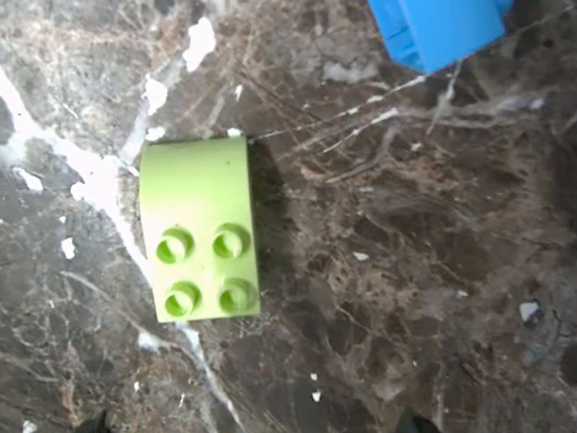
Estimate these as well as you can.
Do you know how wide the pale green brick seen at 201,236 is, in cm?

3.2 cm

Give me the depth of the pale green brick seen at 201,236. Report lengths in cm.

13.6 cm

